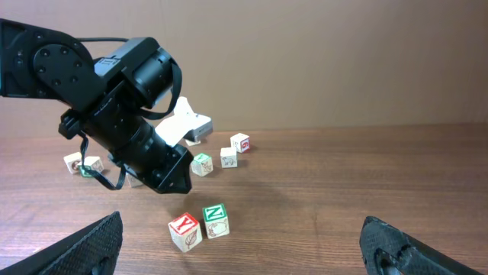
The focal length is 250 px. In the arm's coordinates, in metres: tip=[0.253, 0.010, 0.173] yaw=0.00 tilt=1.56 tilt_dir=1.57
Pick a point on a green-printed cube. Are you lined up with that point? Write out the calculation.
Green-printed cube: pixel (216, 218)
Spot straight below the gripper: below the image
Offset right in the image ≈ -0.044 m
Offset up in the image ≈ 0.176 m
Image right, in the arm's axes = (cos(yaw), sin(yaw)) = (cos(0.00), sin(0.00)) = (1.000, 0.000)
Image up, in the arm's axes = (-sin(yaw), cos(yaw)) = (0.000, 1.000)
Move = offset right × image right + offset up × image up = -0.044 × (1.000, 0.000) + 0.176 × (0.000, 1.000) = (-0.044, 0.176) m
New position = tip + move = (0.253, 0.010) + (-0.044, 0.176) = (0.209, 0.186) m
Distance to move = √((-0.044)² + 0.176²) = 0.181 m
Lined up (within 0.02 m)? 0.181 ≥ 0.02, so no
